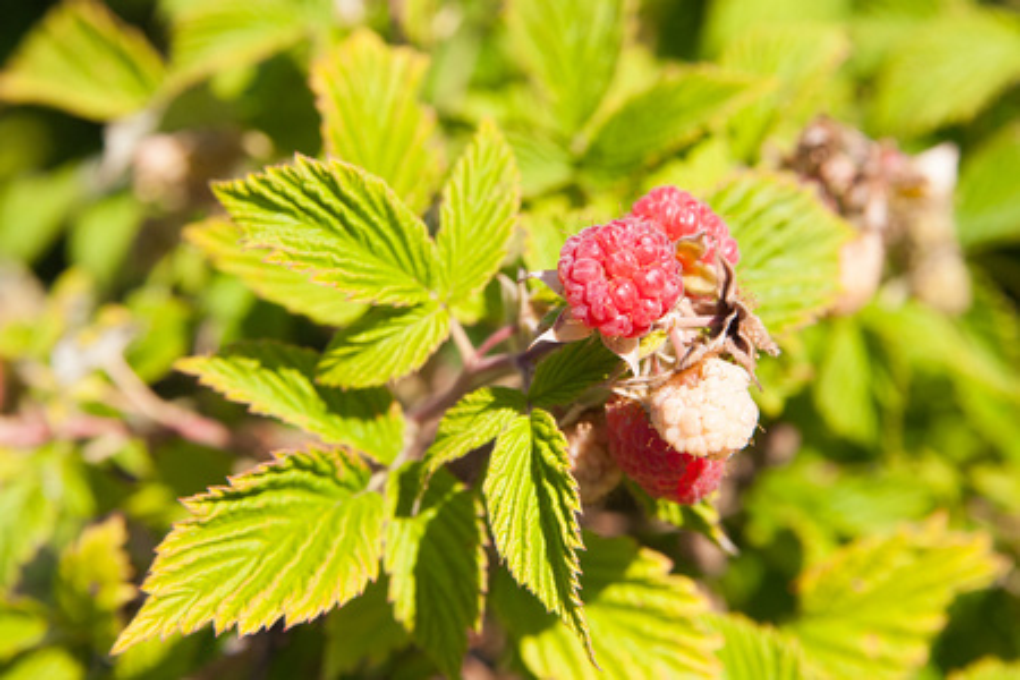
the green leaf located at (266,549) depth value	7.5 in
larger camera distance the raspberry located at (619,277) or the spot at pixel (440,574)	the spot at pixel (440,574)
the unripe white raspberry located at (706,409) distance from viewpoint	6.5 in
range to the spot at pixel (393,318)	7.8 in
